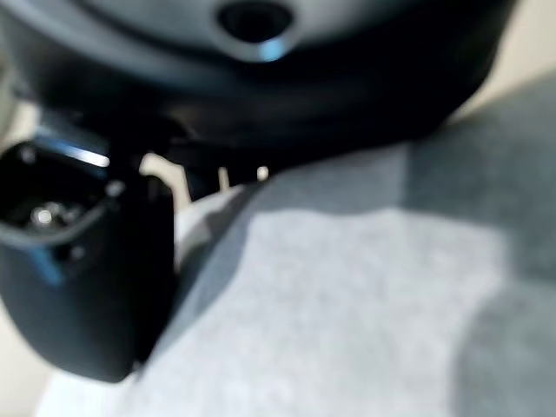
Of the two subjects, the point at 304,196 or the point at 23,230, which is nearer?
the point at 23,230

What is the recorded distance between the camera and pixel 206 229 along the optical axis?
83 millimetres

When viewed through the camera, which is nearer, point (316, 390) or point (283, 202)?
point (316, 390)

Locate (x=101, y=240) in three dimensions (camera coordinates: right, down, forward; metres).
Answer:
(-0.035, 0.005, 0.053)

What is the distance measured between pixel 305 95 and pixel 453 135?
0.129 feet

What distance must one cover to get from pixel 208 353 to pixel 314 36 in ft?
0.217

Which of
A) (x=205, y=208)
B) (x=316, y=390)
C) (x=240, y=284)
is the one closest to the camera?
(x=316, y=390)

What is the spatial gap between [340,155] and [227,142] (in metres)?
0.031

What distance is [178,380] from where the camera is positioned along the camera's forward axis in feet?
0.198

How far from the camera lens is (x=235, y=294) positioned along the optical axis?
0.065 metres

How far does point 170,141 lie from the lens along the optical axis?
6.3 cm

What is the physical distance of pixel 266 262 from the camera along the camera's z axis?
66 millimetres

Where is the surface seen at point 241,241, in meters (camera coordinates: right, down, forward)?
(-0.010, 0.007, 0.073)

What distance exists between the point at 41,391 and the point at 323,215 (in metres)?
0.331

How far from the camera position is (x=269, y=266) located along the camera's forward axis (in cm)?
6.5

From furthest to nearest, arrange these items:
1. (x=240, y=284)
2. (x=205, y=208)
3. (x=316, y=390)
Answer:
(x=205, y=208), (x=240, y=284), (x=316, y=390)

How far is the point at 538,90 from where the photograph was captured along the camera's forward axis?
2.43 inches

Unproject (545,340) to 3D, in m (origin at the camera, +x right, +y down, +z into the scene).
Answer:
(0.039, 0.018, 0.038)

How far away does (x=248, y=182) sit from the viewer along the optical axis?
0.314 ft

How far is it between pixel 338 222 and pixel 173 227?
4.5 cm

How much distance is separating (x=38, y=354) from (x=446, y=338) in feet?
0.304

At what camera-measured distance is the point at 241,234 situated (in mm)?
74
